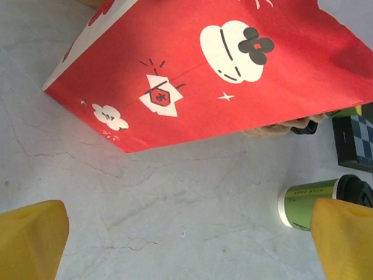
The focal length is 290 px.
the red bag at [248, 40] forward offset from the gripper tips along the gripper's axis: 7 cm
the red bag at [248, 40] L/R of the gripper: Right
